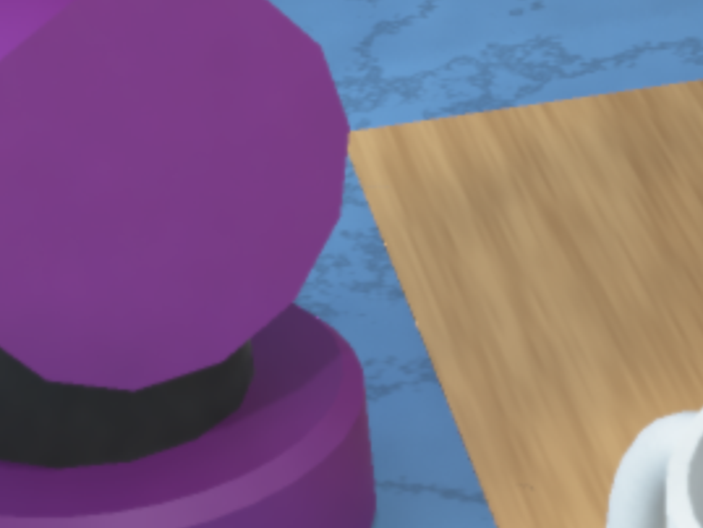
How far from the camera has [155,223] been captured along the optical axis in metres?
0.623

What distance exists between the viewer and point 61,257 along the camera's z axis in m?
0.617

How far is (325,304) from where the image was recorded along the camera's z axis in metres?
0.782

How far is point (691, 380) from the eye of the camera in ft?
2.407

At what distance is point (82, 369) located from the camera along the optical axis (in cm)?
62.8

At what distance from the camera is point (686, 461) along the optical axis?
0.493 m

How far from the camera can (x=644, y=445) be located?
53.9cm
